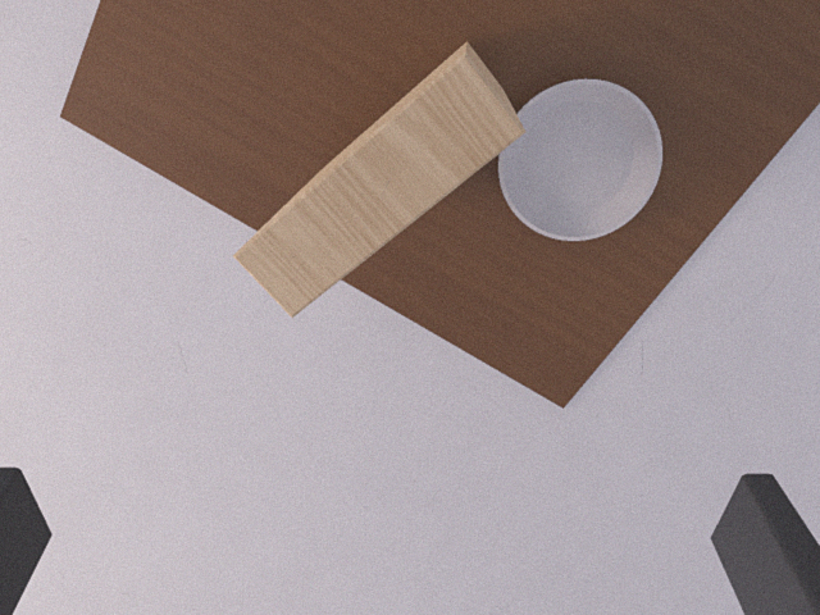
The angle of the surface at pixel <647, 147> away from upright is 37°.
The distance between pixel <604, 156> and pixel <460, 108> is 13.2 cm.
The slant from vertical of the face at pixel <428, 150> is 90°.
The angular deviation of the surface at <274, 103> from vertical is 90°.
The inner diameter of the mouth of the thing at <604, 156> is 6.0 cm.
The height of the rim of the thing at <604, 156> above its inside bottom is 1.0 cm.
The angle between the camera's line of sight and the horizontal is 66°.
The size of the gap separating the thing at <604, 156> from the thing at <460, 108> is 0.9 cm.
